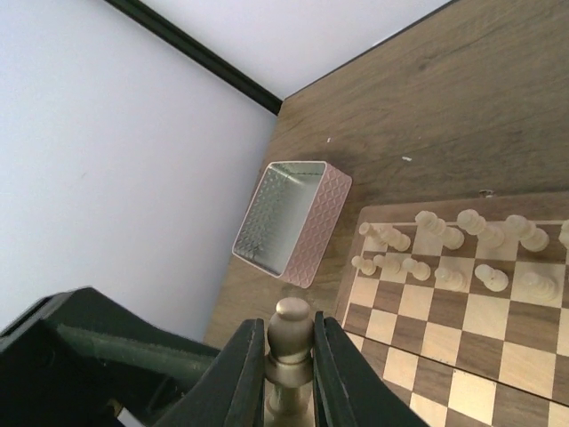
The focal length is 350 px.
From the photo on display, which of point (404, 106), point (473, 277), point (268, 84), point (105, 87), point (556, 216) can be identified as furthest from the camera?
point (268, 84)

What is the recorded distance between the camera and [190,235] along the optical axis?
0.726 meters

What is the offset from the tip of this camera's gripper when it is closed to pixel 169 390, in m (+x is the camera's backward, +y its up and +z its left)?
(-0.037, -0.034, 0.045)

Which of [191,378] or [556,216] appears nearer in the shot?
[191,378]

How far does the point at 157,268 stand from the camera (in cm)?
68.3

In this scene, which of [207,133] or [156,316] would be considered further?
[207,133]

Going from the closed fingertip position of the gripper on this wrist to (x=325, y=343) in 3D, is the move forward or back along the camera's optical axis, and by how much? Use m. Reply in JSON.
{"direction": "back", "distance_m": 0.018}

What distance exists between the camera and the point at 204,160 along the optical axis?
2.488ft

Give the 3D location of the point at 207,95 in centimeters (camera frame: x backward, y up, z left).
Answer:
(-77.6, 26.4, 16.9)

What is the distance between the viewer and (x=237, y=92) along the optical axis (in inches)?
32.34

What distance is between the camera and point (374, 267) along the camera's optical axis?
14.27 inches

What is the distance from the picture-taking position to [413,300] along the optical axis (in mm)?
315

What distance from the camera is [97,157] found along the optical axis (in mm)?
639

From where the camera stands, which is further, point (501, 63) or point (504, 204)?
point (501, 63)

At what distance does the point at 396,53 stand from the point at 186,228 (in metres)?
0.505

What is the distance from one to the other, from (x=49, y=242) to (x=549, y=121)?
0.707 m

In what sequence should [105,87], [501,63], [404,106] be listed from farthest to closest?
[105,87], [404,106], [501,63]

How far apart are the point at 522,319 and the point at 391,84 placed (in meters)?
0.377

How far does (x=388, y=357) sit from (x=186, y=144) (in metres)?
0.592

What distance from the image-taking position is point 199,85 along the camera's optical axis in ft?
2.519

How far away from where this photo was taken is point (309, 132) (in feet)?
2.121

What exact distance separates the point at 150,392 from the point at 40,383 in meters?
0.038

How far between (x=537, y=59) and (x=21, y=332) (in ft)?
1.482

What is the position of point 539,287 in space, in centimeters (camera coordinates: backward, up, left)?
(-23.9, -5.2, -17.9)

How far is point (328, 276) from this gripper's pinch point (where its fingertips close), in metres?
0.366

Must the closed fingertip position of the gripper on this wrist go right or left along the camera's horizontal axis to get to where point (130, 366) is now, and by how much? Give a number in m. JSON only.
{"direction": "left", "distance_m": 0.060}

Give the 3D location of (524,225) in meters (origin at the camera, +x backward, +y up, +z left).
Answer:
(-0.232, -0.008, -0.163)
